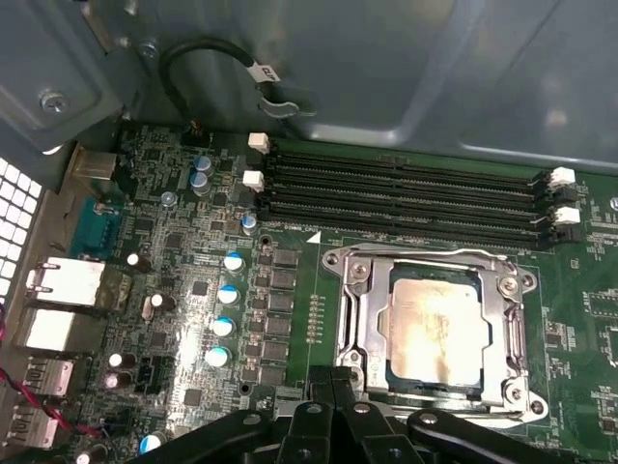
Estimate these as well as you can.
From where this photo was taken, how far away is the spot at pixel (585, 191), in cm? Close to 19.8cm.
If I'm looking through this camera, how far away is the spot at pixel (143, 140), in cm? It's 19.5cm away.
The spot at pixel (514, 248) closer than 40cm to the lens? Yes
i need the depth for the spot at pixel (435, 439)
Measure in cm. About 10.2cm.
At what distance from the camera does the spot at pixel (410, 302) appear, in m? It's roughly 0.169m from the lens.
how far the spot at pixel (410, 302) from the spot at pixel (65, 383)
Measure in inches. 5.6in
